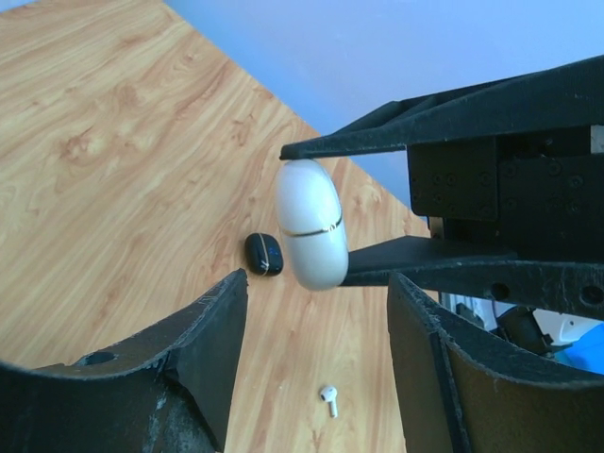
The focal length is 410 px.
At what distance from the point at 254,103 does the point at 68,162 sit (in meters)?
0.33

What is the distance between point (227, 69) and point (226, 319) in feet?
2.08

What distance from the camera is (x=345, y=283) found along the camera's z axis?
6.72 inches

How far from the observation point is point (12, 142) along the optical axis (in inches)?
14.93

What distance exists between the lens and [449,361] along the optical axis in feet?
0.27

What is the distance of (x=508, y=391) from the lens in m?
0.06

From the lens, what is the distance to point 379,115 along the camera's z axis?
18.8 cm

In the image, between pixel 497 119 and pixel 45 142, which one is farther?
pixel 45 142

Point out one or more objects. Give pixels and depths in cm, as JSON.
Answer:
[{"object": "counter", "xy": [55, 170], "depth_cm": 39.0}, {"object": "white case", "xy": [312, 224], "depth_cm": 15.9}]

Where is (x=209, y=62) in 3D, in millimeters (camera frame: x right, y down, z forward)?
(-144, -258, 652)

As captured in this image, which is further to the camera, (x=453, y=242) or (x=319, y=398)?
(x=319, y=398)

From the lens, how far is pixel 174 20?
2.136 ft

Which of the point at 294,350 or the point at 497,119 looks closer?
the point at 497,119

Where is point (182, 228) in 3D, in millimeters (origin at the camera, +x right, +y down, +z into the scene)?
(-128, 3, 446)

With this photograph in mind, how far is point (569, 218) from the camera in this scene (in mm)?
154

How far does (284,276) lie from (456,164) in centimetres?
34.0

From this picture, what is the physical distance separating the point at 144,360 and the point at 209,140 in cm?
50.6

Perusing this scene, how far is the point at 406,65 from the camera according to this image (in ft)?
2.25
